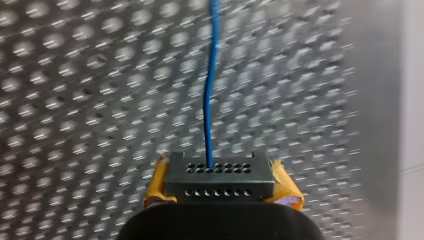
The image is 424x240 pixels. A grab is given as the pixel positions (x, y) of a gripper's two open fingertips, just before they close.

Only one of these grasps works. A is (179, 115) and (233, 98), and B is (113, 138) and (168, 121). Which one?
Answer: A

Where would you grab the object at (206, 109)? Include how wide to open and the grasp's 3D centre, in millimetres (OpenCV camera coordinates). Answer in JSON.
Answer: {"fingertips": [[196, 136], [215, 69]], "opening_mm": 56, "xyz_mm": [-6, -18, 230]}

